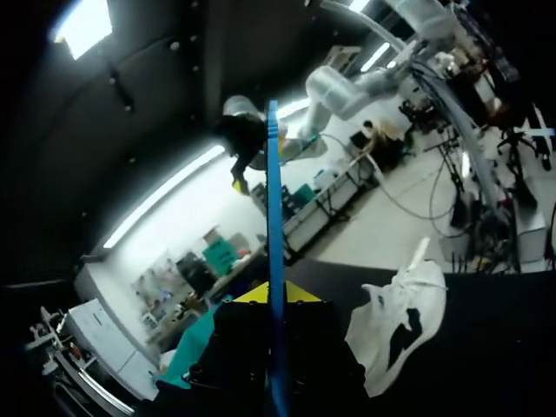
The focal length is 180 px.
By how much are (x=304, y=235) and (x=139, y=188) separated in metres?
3.192

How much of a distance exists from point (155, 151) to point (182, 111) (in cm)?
87.9

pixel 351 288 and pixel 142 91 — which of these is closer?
pixel 351 288

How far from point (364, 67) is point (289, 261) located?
15.264 ft

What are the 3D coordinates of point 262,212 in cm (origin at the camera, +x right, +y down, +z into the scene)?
(-27.1, -1.2, 312.8)

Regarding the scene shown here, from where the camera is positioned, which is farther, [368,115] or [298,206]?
[368,115]

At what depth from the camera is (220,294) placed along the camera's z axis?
2.506 meters

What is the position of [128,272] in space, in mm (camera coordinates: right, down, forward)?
(-2863, 1126, 2481)

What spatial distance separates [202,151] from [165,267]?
2140 mm

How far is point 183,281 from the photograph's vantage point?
8.905ft

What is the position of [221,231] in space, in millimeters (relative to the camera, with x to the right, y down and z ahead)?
(-968, 314, 3025)

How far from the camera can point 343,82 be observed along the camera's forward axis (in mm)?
422

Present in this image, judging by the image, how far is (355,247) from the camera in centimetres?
219.2

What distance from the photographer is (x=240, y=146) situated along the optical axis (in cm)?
33.8

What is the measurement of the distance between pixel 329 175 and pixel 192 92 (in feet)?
9.261

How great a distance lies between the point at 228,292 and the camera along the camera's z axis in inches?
99.83

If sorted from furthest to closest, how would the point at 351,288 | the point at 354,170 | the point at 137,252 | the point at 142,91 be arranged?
the point at 354,170 → the point at 137,252 → the point at 142,91 → the point at 351,288

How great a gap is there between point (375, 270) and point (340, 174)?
3.216 metres

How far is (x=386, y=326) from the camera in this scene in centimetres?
17.5

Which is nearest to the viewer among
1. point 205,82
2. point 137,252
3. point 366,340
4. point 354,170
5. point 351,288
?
point 366,340

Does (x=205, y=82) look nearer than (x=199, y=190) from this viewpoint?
Yes

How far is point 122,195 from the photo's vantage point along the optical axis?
2.389 m

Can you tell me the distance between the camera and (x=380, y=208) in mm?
2536
